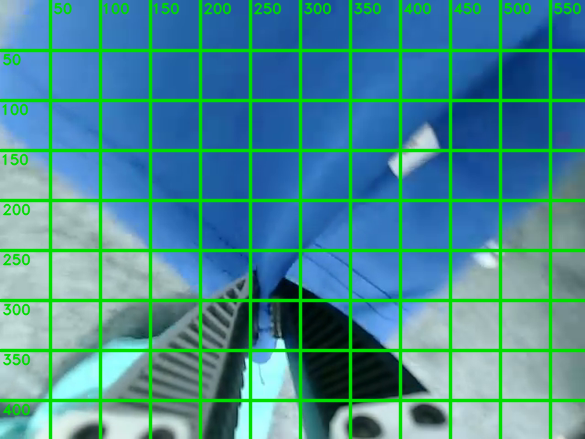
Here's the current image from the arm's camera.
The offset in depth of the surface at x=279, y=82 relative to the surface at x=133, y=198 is -2.5 centimeters.
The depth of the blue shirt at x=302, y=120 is 13.4 centimeters.
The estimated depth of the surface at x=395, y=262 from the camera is 14.7 centimeters.
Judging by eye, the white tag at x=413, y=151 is 13.6 centimeters from the camera.
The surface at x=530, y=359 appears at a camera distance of 17.1 centimeters.
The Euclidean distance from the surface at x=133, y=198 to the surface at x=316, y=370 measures 10.2 centimeters.
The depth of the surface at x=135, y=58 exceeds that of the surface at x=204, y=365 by 4.7 centimeters.
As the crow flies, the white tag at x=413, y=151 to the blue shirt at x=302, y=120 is 3.8 centimeters.
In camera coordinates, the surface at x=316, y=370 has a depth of 9.0 centimeters.
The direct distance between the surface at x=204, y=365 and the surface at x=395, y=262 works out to 8.1 centimeters.
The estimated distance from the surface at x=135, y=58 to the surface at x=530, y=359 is 19.1 centimeters.
